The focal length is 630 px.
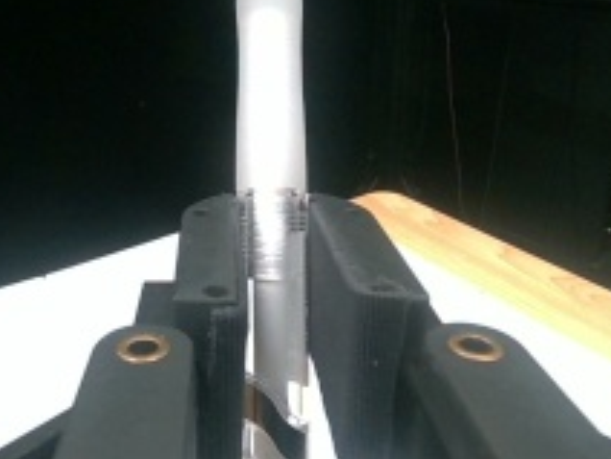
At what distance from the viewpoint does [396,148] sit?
4.593 ft

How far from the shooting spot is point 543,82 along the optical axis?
138.7 cm

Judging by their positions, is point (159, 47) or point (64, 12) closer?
point (64, 12)

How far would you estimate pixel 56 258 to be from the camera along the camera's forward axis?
3.378 ft

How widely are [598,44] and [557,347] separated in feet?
3.70

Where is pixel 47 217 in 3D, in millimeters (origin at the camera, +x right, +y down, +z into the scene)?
(-430, -19, 994)

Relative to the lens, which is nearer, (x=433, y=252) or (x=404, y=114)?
(x=433, y=252)

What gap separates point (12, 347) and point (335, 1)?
1.03 m

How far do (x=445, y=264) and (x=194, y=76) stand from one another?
72.4cm

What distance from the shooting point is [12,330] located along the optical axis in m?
0.39

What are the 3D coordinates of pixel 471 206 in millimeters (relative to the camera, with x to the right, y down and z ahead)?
(374, -55, 1525)

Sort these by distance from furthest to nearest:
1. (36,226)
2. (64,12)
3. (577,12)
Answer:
(577,12) > (36,226) > (64,12)

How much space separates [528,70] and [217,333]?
1.43 metres

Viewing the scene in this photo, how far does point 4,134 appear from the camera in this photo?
901 mm

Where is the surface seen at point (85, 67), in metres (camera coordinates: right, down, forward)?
(-0.353, -0.260, 0.958)

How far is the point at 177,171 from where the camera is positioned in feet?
3.74

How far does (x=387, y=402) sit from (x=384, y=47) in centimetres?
130.0

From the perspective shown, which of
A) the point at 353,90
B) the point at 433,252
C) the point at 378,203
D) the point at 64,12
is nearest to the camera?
the point at 433,252

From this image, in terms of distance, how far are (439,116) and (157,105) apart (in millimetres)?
666

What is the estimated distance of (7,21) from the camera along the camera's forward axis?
85.3 centimetres

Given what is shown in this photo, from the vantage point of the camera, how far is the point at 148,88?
1046mm

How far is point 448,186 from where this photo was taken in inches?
59.79
